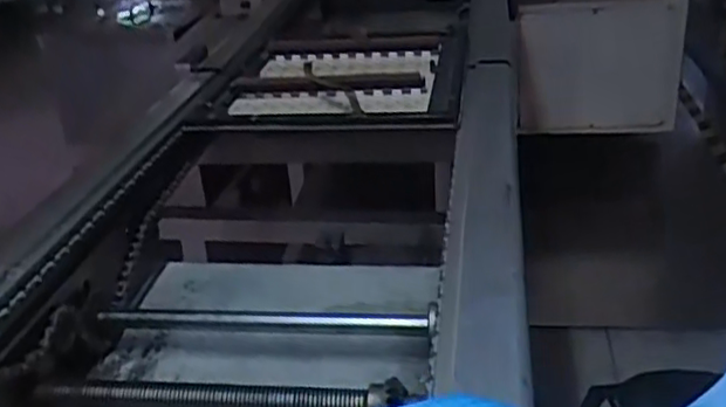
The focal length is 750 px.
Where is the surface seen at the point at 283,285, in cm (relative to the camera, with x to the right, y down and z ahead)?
(-6.8, 7.1, 65.1)

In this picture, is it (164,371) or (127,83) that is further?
(127,83)

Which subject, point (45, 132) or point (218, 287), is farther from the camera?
point (45, 132)

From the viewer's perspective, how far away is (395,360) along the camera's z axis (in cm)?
56.3

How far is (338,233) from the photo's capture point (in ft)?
3.48

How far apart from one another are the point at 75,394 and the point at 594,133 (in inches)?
57.90

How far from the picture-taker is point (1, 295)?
0.48 meters

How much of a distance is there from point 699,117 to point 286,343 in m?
1.69

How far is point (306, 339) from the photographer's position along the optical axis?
564mm

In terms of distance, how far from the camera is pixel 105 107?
185.5 centimetres

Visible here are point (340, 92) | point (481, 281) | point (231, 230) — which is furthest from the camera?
point (231, 230)

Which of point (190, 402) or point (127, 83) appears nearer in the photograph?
point (190, 402)

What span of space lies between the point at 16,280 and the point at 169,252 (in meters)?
0.64

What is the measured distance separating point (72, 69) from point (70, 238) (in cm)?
138.2

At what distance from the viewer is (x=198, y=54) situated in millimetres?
1104

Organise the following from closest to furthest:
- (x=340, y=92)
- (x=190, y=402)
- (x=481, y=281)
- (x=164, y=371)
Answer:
(x=481, y=281)
(x=190, y=402)
(x=164, y=371)
(x=340, y=92)

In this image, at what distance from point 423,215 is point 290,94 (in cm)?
34.7

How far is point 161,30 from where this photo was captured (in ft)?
5.42

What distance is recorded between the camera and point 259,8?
1283 mm

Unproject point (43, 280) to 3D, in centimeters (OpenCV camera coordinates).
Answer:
(-21.7, 5.2, 51.2)

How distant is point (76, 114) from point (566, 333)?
1284mm

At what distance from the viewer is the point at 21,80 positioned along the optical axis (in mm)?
1837

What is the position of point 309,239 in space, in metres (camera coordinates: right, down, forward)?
(-0.076, 0.051, 1.079)
